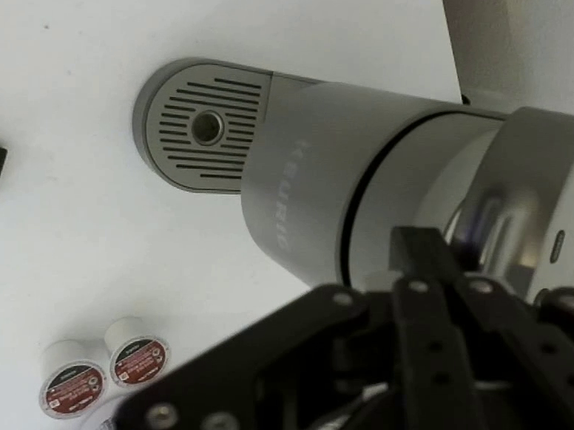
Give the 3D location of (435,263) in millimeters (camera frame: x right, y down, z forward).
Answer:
(39, 13, 141)

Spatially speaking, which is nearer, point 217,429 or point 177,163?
point 217,429

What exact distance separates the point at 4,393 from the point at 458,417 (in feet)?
1.540

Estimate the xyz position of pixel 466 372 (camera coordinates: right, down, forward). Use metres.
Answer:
(0.030, 0.026, 0.089)

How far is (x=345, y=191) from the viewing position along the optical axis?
0.219 metres

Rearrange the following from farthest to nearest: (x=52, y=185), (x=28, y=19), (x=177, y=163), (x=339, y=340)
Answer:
(x=177, y=163)
(x=52, y=185)
(x=28, y=19)
(x=339, y=340)

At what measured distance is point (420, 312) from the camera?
11.3cm

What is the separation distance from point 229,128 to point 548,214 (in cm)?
34.5

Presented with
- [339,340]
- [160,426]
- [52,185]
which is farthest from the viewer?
[52,185]

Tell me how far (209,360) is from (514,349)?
5.5 centimetres

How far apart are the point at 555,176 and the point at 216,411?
0.453 feet

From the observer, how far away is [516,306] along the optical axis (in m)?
0.116

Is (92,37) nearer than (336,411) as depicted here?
No

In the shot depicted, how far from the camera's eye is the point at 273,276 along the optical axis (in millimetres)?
563

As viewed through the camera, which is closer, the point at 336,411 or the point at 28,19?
the point at 336,411

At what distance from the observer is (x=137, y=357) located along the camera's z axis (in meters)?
0.454

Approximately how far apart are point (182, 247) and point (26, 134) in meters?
0.158

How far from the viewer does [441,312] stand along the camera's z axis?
0.112 m

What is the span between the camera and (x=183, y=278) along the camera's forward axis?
0.509 metres

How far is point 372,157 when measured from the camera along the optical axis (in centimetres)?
21.6

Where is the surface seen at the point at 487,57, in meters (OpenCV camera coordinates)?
(0.311, -0.245, 0.817)

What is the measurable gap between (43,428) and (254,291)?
8.48 inches

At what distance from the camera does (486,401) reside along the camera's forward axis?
0.090 meters
